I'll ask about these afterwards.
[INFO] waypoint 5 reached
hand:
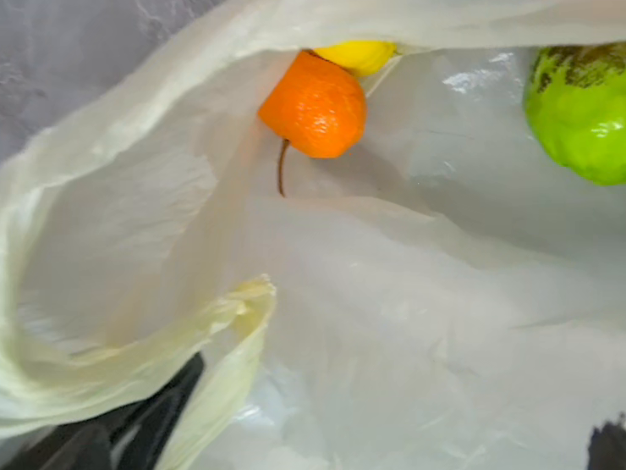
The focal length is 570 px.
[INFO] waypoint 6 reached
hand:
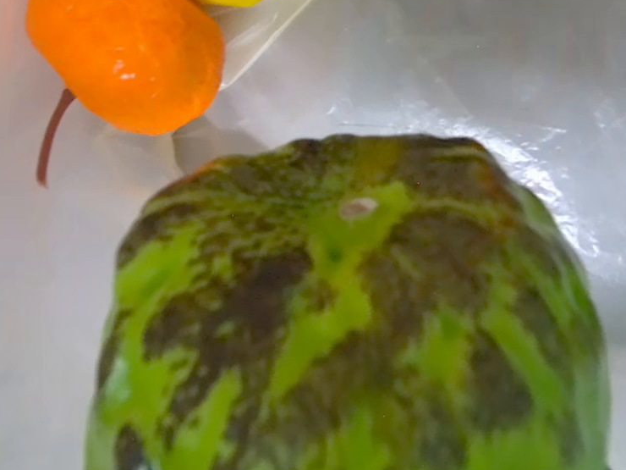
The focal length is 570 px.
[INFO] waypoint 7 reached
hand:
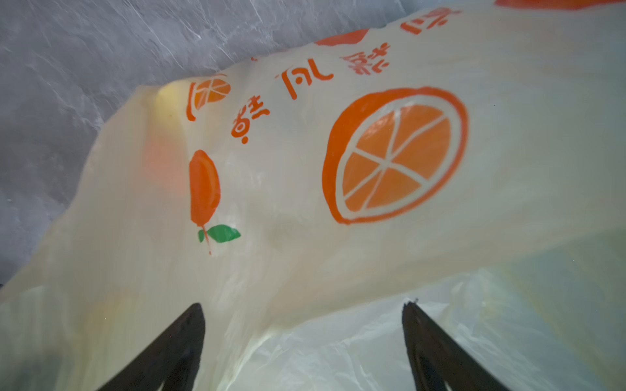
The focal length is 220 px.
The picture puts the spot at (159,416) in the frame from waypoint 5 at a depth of 0.196 m.
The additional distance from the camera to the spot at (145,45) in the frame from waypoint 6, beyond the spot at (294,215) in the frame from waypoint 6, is 0.086 m.
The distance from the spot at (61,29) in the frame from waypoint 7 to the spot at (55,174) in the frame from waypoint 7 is 0.156 m.
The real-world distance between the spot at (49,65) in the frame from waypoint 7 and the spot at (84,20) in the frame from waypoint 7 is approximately 0.065 m.
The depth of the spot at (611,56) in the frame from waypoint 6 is 0.168 m.
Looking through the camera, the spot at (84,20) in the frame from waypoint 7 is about 0.240 m away.
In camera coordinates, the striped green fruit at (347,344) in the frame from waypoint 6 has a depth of 0.062 m.
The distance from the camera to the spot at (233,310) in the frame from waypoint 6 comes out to 0.065 m.
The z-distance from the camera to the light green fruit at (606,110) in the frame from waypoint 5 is 0.237 m.
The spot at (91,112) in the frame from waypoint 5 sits 0.120 m from the camera.
